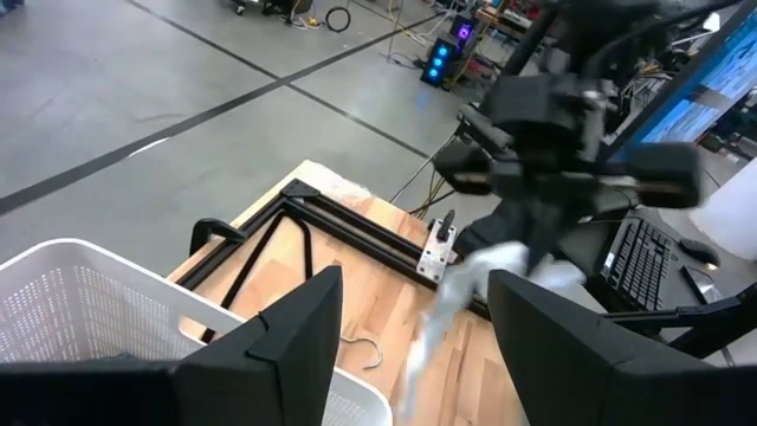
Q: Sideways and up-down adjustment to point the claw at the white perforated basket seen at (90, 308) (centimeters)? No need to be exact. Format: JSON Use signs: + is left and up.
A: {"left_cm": 31, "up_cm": -17}
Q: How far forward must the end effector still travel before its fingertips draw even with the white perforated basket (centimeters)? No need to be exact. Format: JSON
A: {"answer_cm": 24}
